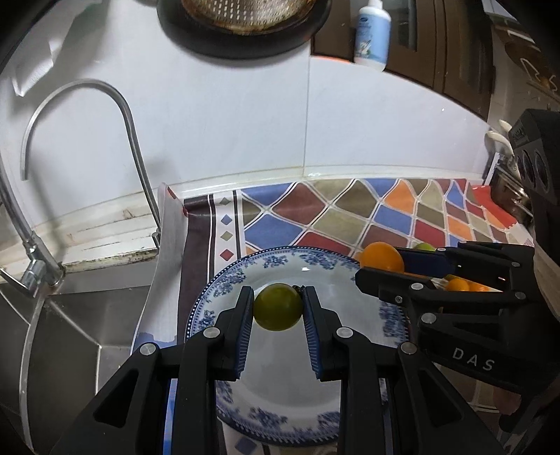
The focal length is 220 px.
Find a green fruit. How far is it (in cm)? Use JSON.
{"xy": [278, 307], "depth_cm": 10.6}
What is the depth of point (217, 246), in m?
0.288
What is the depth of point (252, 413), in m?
0.128
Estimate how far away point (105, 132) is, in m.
0.214
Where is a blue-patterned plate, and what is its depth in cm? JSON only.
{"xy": [315, 259], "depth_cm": 25.9}
